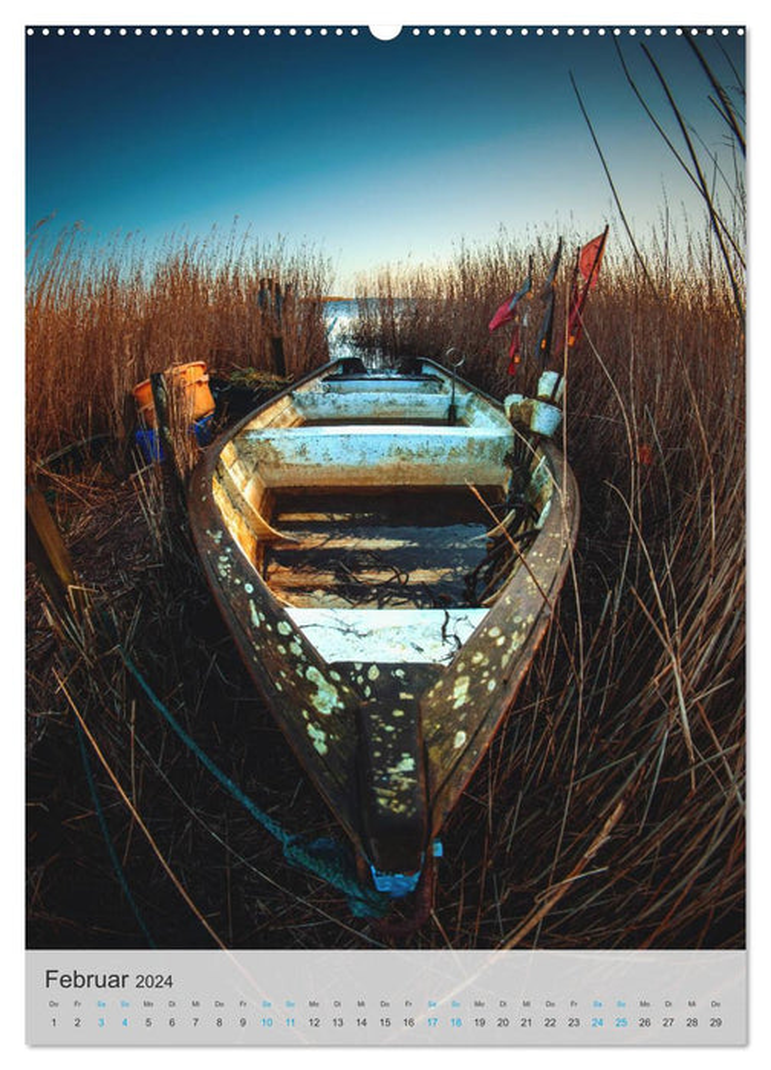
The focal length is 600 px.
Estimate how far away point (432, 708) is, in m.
1.358
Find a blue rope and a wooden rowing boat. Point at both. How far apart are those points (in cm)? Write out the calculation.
Blue rope: pixel (292, 846), depth ≈ 134.8 cm
Wooden rowing boat: pixel (387, 586), depth ≈ 241.7 cm
Difference across the image ≈ 53.7 cm
Depth difference = 241.7 - 134.8 = 106.9 cm
Straight-line distance = √(difference across the image² + depth difference²) = √(53.7² + 106.9²) = 119.6 cm
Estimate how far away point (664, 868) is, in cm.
142.0
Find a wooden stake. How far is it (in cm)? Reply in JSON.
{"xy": [51, 557], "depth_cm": 189.3}
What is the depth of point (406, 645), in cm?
165.0
